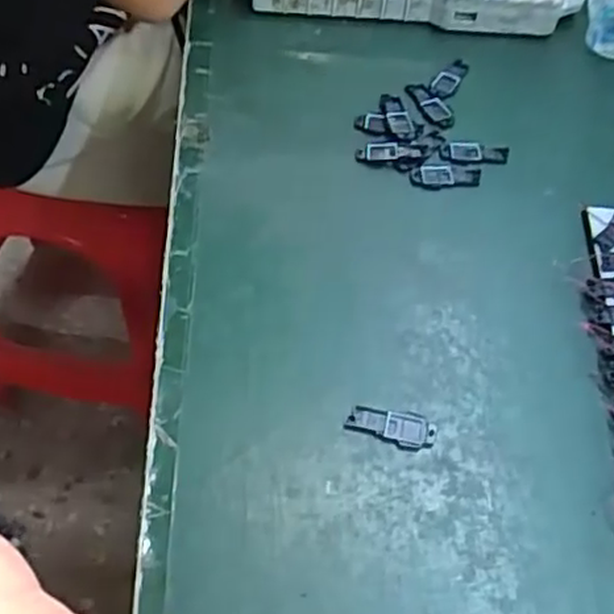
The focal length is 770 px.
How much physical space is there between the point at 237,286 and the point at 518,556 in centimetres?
18.4

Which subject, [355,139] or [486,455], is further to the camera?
[355,139]

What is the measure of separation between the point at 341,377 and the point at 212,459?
7.2 cm

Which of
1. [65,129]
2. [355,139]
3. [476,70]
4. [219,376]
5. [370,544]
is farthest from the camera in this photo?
[65,129]

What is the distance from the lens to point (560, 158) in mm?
456

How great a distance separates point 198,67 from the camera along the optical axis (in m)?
0.482

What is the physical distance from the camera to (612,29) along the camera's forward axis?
1.653ft

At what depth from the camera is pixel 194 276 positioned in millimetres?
392

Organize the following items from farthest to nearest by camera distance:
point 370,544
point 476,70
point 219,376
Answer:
point 476,70 → point 219,376 → point 370,544

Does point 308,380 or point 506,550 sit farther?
point 308,380

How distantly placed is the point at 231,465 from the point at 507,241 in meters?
0.193

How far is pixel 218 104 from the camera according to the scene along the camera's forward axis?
46.1 centimetres

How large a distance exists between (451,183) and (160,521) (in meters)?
0.244

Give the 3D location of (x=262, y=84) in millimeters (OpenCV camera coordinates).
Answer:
(-27, -135, 475)

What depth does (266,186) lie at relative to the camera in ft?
1.414

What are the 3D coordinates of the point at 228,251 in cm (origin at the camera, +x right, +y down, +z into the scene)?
(-4.1, -2.9, 40.4)

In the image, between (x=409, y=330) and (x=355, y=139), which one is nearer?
(x=409, y=330)

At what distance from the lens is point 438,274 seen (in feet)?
1.302

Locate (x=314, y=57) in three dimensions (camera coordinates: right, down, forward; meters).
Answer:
(0.005, -0.159, 0.495)

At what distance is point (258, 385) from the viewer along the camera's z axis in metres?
0.358

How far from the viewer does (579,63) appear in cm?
51.7

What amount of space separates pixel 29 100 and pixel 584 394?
541 millimetres

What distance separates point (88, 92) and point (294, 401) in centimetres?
44.6
